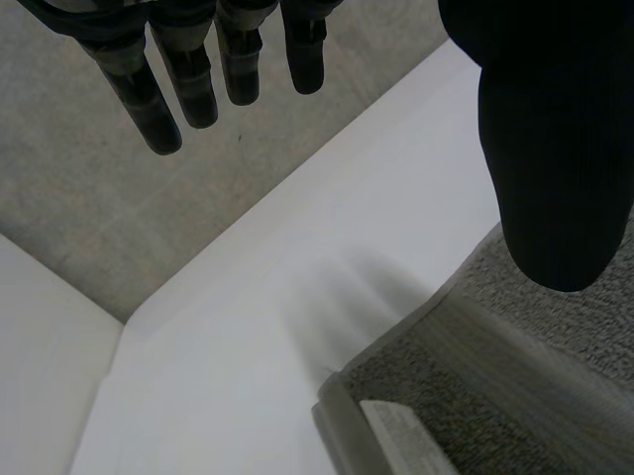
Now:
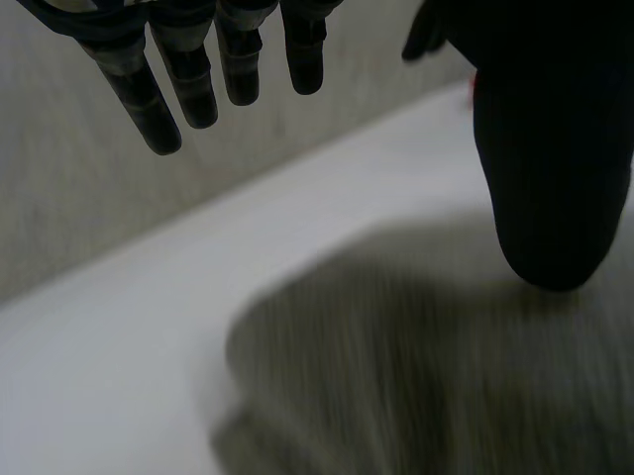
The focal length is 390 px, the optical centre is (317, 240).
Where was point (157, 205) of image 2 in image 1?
[337, 106]
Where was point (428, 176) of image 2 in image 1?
out of view
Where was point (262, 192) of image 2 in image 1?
[450, 61]
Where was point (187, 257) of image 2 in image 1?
[412, 134]
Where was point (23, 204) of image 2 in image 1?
[228, 128]
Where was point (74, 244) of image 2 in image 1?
[275, 159]
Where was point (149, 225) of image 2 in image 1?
[333, 128]
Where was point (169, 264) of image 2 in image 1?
[394, 146]
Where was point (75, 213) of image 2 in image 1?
[270, 128]
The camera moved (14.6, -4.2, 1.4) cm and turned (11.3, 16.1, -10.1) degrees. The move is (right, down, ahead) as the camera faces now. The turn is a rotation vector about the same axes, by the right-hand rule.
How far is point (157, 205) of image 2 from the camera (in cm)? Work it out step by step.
Match in image 1: (337, 106)
Lens distortion: small
Corrected for the turn = (337, 106) rotated by (-11.3, -16.1, 10.1) degrees = (244, 182)
Parallax in x = 244 - 157 = 87 px
Pixels from centre = 244 - 317 = -73 px
Depth = (focal length · move right - pixels from centre · move ahead) / parallax = (390 · 14.6 - (-73) · 1.4) / 87 = (5694 - (-102.2)) / 87 = 5796.2 / 87 = 66.6 cm
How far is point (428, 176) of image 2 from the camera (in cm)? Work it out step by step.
Match in image 1: out of view, so can't triangulate
Estimated depth ≈ 42.6 cm
